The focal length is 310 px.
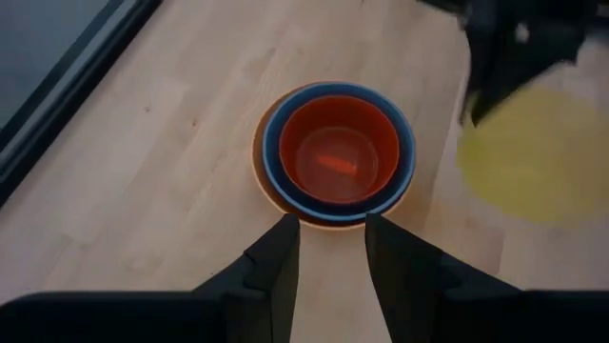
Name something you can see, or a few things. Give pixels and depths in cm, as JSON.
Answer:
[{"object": "blue bowl", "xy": [404, 156], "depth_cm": 30.6}, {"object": "red-orange bowl", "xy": [339, 151], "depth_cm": 36.9}]

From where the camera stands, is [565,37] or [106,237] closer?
[565,37]

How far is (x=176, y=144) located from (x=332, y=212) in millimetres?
236

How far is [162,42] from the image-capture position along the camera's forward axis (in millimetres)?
465

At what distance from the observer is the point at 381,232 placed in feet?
0.293

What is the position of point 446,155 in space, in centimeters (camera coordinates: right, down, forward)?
(17.6, -2.4, 38.6)

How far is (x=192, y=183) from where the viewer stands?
0.377 meters

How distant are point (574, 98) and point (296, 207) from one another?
411 millimetres

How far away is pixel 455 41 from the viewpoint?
455mm

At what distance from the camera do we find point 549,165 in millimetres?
371

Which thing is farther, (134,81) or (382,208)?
(134,81)

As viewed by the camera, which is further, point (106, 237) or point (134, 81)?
point (134, 81)

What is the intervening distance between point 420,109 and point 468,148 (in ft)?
0.262

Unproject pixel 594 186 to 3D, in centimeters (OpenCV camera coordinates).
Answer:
(34.0, 1.4, 36.0)

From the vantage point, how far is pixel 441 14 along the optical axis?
0.477 meters

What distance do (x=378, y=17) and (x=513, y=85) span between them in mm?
310

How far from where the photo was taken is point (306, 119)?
1.135 ft

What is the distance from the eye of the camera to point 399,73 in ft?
1.427
